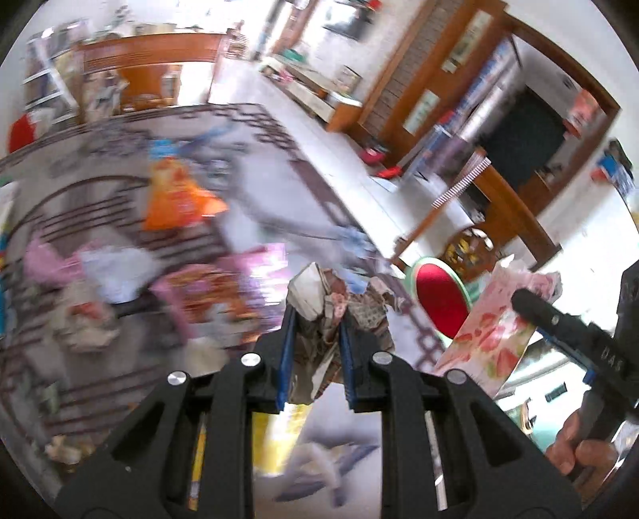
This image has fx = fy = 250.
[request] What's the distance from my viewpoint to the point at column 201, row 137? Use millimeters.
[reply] 413 mm
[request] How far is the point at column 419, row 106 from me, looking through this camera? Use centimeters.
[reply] 191 cm
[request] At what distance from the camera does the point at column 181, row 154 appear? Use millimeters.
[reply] 366 mm
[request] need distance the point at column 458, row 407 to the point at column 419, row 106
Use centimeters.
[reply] 252 cm
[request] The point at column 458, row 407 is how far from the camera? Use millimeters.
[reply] 51 mm
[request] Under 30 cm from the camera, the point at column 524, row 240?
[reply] No
